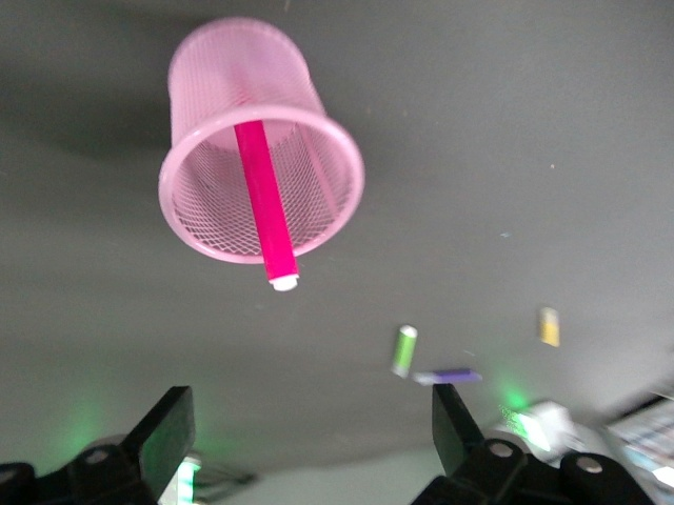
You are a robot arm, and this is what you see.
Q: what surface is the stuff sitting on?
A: a plain grey tabletop
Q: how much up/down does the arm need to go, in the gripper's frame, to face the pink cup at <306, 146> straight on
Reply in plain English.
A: From the hand camera's perspective, the pink cup at <306, 146> is offset from the gripper centerline by 12 cm up.
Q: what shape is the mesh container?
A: It's a round, open-topped cylinder with a rolled rim.
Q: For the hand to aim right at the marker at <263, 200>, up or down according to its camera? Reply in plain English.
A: Judging by the wrist camera, the tool tip reaches alignment with the marker at <263, 200> by moving up.
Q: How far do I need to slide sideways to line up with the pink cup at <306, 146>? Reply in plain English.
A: Taken left-right from the claw, the pink cup at <306, 146> is located 1 cm to the left.
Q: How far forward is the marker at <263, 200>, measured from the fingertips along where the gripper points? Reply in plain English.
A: Depth-wise, along the approach, the marker at <263, 200> lies in front of the fingers by 4 cm.
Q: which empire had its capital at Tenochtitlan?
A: the Aztec Empire
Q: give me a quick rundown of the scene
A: A pink mesh cup with a pink marker-like stick in it is on a grey surface. A few small green, purple and yellow items are scattered nearby. Black gripper fingers show at the bottom, with some green-lit clutter in the background.
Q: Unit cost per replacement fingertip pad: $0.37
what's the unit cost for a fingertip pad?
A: $0.37
